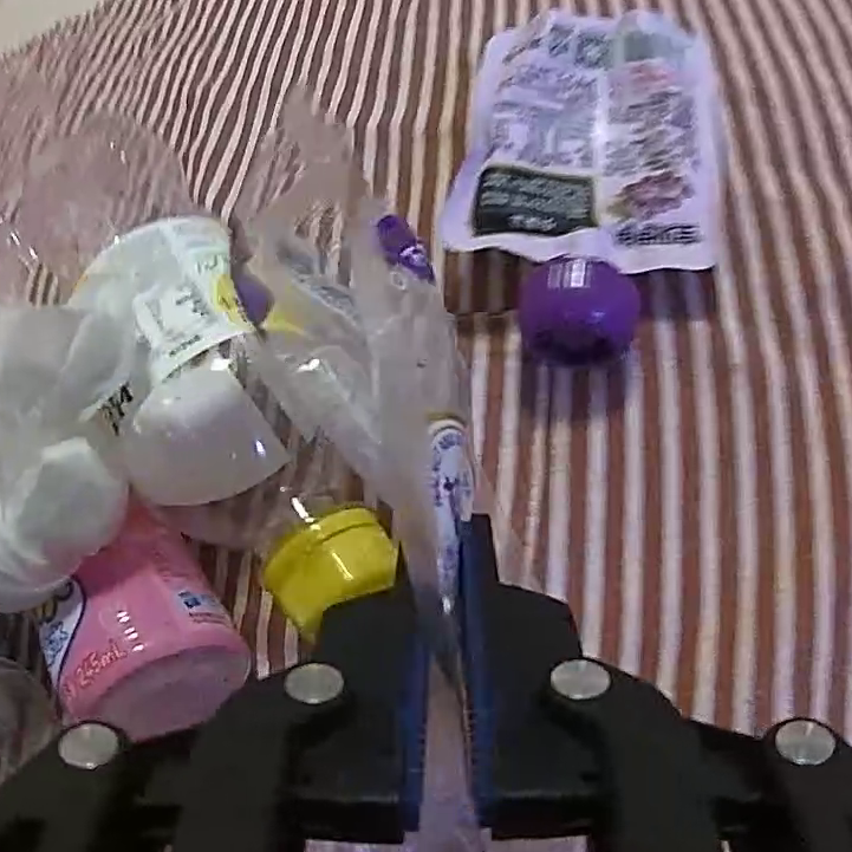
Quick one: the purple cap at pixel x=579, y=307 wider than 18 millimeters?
yes

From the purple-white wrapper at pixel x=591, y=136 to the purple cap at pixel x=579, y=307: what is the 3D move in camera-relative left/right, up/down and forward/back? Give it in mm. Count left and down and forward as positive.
(10, 53, -25)

